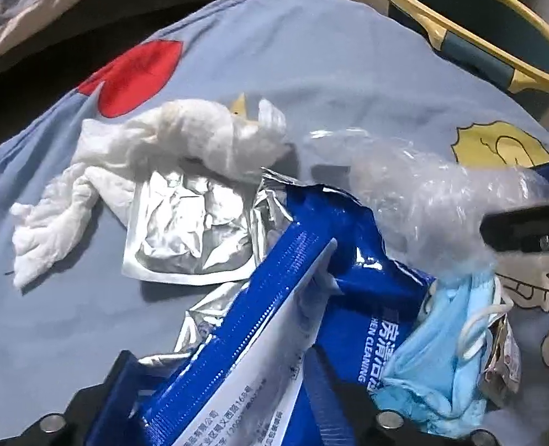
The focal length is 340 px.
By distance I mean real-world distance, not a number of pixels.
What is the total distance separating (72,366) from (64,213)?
87mm

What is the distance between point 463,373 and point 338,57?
0.741 feet

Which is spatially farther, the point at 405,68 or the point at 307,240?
the point at 405,68

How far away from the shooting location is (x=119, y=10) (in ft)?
1.45

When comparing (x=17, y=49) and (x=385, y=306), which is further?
(x=17, y=49)

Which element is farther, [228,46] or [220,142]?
[228,46]

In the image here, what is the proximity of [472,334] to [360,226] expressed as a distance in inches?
2.55

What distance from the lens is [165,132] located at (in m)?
0.16

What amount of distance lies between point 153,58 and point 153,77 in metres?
0.02

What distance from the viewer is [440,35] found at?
0.23 meters

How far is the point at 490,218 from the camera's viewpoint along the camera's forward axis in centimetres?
12.1

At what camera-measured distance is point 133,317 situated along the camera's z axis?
6.00 inches

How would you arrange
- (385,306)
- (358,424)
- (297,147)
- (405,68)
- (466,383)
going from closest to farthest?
1. (358,424)
2. (466,383)
3. (385,306)
4. (297,147)
5. (405,68)

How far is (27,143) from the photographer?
197 mm

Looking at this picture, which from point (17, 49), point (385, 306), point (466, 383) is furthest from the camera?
point (17, 49)

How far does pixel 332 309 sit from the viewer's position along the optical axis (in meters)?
0.14

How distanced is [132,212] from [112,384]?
0.334 feet

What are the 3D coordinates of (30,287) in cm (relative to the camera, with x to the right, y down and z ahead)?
(-14.0, 3.3, 15.7)

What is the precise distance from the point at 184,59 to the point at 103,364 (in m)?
0.22

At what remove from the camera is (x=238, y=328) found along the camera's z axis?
102mm

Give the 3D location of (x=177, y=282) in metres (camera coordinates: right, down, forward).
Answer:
(-0.045, 0.028, 0.153)

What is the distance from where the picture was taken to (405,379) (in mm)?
111

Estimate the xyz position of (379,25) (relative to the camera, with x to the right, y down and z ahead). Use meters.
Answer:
(0.100, -0.180, 0.262)
